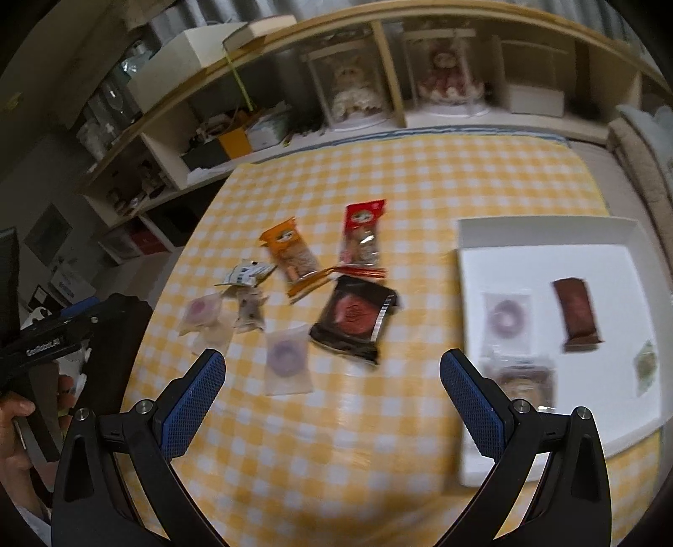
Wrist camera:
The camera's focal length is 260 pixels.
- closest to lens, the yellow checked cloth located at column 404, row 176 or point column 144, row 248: the yellow checked cloth located at column 404, row 176
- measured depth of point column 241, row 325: 306 mm
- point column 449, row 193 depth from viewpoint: 339 mm
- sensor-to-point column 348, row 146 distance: 471 mm
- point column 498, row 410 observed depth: 62 mm
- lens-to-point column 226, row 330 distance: 312 mm
